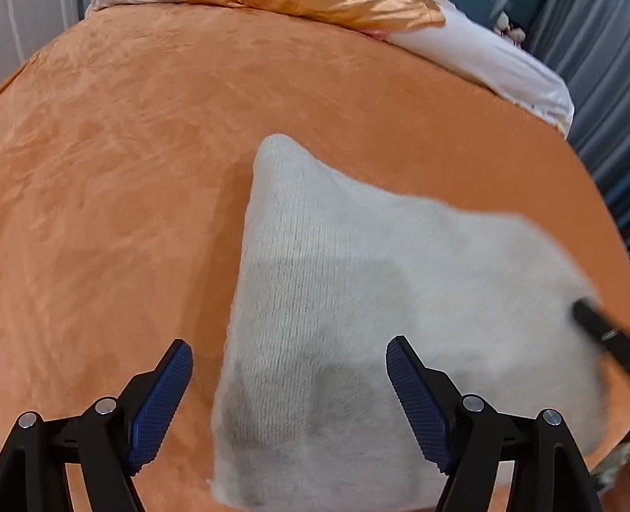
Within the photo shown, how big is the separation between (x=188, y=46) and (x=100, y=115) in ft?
0.807

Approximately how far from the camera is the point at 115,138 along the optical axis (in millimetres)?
278

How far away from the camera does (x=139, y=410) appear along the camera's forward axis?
6.6 cm

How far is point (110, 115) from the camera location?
29.5cm

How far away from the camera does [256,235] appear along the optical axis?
188mm

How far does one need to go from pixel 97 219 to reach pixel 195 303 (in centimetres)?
12.9

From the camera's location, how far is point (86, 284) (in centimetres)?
19.3

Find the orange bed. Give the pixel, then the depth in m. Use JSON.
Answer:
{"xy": [93, 181], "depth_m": 0.243}

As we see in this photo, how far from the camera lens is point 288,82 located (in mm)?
406

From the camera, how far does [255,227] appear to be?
0.193 meters

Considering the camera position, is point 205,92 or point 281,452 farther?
point 205,92

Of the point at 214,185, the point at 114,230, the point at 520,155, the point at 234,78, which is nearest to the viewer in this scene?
the point at 114,230

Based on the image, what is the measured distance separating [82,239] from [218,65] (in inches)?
13.66

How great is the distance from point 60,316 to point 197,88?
33.8 centimetres

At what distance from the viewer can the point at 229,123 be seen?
0.326 metres

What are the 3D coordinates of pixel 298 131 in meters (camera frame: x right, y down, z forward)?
(-0.017, -0.149, 0.344)

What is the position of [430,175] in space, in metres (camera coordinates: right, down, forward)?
(0.151, -0.104, 0.367)

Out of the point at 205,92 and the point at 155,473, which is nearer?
the point at 155,473
